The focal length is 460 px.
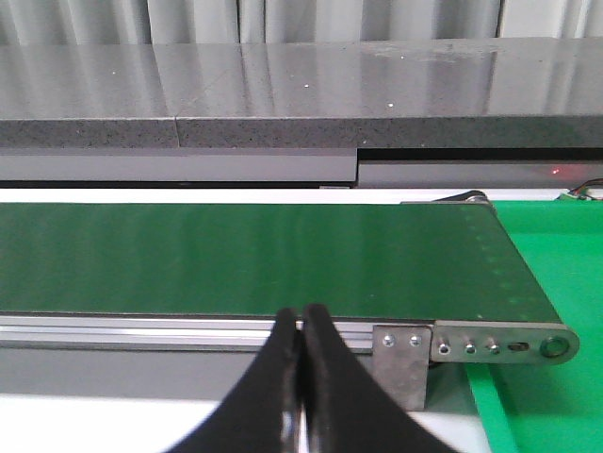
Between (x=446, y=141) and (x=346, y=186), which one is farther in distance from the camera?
(x=346, y=186)

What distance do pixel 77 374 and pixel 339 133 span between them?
1.211 feet

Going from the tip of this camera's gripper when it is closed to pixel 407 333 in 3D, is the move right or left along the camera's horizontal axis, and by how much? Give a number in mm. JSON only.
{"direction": "right", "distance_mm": 62}

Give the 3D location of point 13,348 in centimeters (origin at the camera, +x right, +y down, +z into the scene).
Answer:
(-22.0, 10.3, 36.1)

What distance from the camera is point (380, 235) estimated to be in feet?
1.182

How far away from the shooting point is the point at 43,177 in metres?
0.621

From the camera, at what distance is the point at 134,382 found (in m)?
0.335

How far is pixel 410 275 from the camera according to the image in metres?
0.314

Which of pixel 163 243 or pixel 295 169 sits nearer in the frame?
pixel 163 243

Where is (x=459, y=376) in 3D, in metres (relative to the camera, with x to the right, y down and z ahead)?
(0.112, 0.112, 0.327)

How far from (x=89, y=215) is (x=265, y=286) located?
0.623 feet

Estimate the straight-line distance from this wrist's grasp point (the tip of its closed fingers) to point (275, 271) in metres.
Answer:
0.208

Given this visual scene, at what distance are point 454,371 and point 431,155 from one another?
32.6 centimetres

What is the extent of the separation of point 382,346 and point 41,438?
0.733 ft

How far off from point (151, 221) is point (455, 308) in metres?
0.249

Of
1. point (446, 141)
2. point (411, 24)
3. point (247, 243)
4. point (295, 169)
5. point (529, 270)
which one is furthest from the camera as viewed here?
point (411, 24)

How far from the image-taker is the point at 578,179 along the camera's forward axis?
1.899 ft

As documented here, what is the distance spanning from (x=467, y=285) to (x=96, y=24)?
44.76 inches

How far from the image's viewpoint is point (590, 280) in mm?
415

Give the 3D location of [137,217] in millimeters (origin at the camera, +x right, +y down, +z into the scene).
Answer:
(-138, 2, 398)

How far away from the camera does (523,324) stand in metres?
0.269

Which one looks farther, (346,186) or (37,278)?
(346,186)

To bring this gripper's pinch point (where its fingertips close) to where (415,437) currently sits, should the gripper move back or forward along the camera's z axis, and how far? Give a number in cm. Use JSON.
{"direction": "back", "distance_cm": 5.3}

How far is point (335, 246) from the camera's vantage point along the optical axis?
34.9cm

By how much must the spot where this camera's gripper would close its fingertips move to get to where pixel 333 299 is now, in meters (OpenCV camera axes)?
(0.019, 0.021, 0.178)

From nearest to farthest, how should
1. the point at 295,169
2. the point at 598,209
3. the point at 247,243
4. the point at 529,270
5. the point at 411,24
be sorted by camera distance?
the point at 529,270 → the point at 247,243 → the point at 598,209 → the point at 295,169 → the point at 411,24

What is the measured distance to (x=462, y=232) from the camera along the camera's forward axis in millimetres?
361
